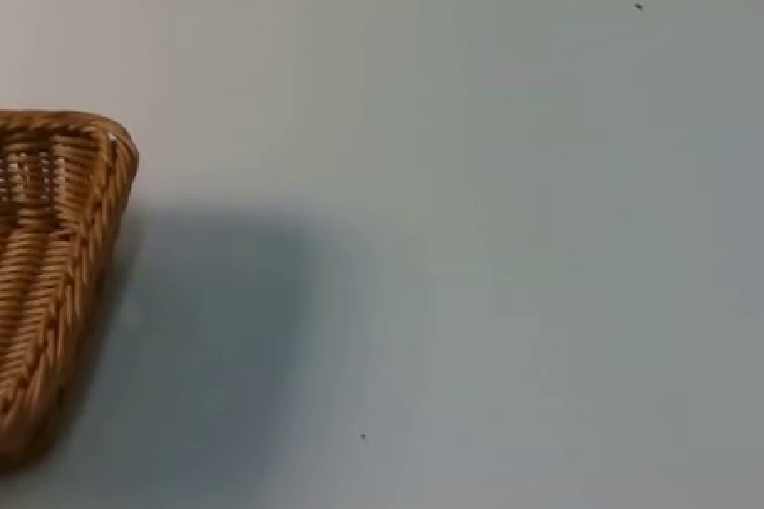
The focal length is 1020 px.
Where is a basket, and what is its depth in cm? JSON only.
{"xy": [19, 195], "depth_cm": 51.9}
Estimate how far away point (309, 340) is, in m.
0.49
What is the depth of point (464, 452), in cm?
45.3
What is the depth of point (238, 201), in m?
0.56
